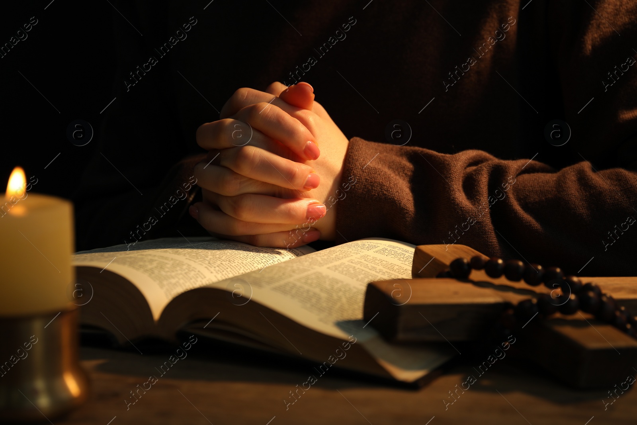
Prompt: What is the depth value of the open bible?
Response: 0.347 meters.

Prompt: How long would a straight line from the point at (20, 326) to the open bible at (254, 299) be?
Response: 0.111 meters.

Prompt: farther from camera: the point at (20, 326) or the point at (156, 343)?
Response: The point at (156, 343).

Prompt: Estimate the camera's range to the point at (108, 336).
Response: 0.373 meters.

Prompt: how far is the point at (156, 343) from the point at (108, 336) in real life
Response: 0.028 meters.

